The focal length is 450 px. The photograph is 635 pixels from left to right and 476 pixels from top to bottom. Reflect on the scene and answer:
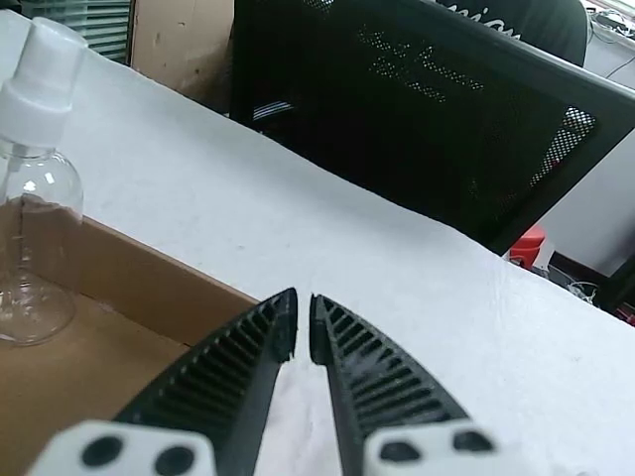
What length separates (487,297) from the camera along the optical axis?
0.36 metres

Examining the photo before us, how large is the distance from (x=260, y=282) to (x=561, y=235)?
4.414 feet

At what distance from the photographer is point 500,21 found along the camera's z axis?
60.2 centimetres

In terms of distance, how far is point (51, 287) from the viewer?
20.8 cm

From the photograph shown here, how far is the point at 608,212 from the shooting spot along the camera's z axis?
131.4 centimetres

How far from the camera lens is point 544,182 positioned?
1.485 ft

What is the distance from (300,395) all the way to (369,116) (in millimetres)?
354

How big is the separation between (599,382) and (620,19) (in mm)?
1298

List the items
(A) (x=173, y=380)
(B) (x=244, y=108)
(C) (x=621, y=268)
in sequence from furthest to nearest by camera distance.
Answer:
(C) (x=621, y=268), (B) (x=244, y=108), (A) (x=173, y=380)

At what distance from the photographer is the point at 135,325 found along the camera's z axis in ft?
0.78

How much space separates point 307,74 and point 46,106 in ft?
1.28

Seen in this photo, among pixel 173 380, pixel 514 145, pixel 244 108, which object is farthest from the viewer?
pixel 244 108

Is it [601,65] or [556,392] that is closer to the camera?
[556,392]

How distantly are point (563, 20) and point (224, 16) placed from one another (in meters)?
0.74

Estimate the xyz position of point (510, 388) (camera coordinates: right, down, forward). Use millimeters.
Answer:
(119, 98, 293)

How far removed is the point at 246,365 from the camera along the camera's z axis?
100 millimetres

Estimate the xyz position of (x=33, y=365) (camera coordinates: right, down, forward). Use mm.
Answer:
(-137, 59, 210)

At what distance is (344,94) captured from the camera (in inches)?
19.97

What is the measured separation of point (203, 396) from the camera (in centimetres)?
8.9

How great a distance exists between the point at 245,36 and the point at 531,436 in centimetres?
49.3

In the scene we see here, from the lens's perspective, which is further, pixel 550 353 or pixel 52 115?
pixel 550 353

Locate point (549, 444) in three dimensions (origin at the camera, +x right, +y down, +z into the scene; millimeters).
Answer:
(132, 123, 267)

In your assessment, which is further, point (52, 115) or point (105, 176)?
point (105, 176)
